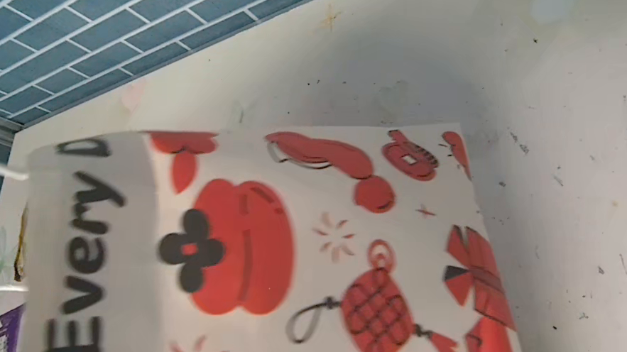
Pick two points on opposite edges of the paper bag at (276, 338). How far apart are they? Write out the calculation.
True size: about 24.0 cm
Endpoints: (19, 345), (515, 333)
Size in pixels = sqrt((515 - 19)^2 + (345 - 333)^2) = 496 px
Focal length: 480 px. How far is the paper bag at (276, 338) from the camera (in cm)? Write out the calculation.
Distance = focal length * true size / size in pixels = 480 * 24.0 / 496 = 23.2 cm
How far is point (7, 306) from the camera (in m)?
0.69
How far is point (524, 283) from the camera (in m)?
0.36
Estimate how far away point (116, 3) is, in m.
0.60
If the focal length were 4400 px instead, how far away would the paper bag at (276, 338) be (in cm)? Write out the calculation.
Distance = focal length * true size / size in pixels = 4400 * 24.0 / 496 = 212.9 cm
